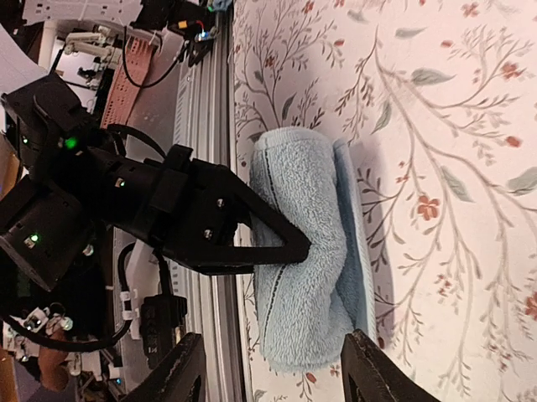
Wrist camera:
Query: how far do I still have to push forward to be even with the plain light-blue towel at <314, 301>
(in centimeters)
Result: 6.0 cm
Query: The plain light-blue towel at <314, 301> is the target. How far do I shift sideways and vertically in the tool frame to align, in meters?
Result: 0.026 m right, 0.040 m down
